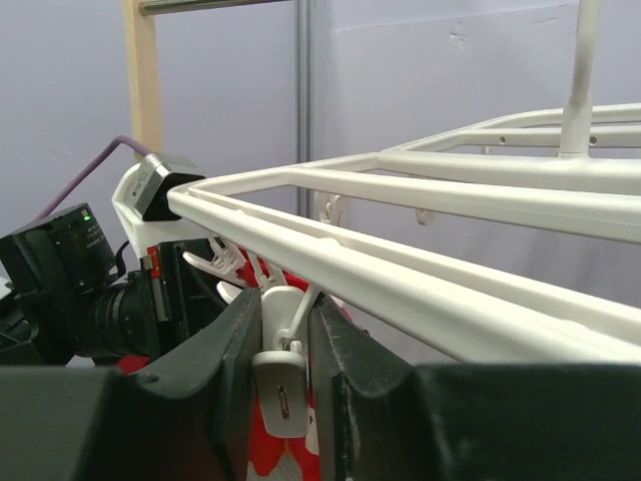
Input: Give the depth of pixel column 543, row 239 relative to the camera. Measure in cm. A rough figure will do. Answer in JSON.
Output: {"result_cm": 57}
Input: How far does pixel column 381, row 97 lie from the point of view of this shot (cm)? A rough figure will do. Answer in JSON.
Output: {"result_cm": 75}
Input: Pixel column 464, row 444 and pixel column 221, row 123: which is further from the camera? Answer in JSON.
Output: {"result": "pixel column 221, row 123"}
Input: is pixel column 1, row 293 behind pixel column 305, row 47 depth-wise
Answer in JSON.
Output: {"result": false}
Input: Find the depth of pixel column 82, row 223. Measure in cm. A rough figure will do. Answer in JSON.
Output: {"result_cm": 30}
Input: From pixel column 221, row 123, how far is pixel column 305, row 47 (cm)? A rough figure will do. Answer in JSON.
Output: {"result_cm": 23}
